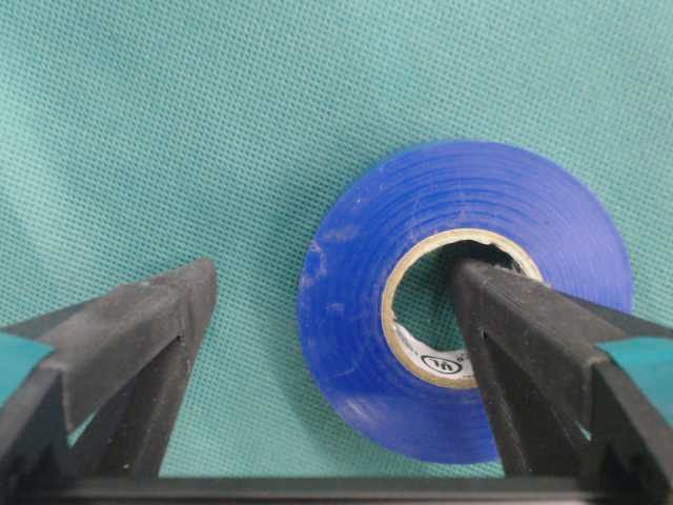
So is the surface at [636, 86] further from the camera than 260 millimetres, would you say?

No.

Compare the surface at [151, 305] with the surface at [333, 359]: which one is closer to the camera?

The surface at [151, 305].

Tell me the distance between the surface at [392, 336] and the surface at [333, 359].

14 millimetres.

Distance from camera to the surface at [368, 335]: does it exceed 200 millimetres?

No.

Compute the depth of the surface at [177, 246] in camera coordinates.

167 millimetres.

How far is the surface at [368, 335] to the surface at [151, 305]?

48 millimetres.

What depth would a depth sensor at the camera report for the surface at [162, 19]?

159 millimetres.

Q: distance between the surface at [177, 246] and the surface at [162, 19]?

55 millimetres.

